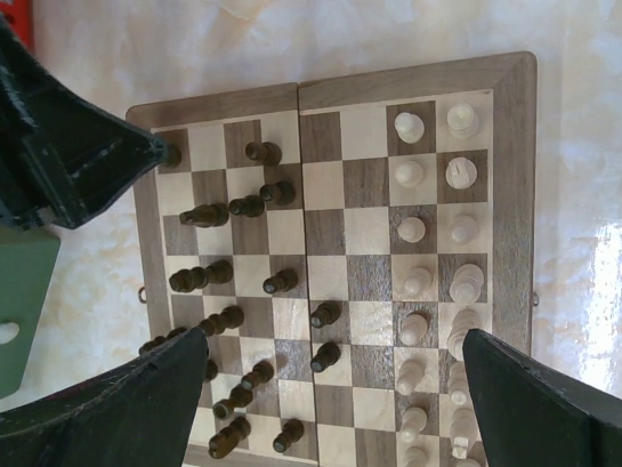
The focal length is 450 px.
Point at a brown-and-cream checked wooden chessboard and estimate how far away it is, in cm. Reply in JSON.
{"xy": [332, 128], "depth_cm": 28.7}
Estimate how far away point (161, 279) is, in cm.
35.1
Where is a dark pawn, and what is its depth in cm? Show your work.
Pixel: (226, 440)
Edge pixels: (210, 455), (246, 421)
Size in the image = √((246 − 210)² + (455 − 421)²) = 50 px
Real size ≈ 3.8 cm
Depth = focal length × real size ÷ size in the image = 450 × 3.8 ÷ 50 = 34.2 cm
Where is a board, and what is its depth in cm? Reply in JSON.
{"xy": [211, 128], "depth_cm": 31.4}
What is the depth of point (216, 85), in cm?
33.6
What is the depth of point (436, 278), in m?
0.282
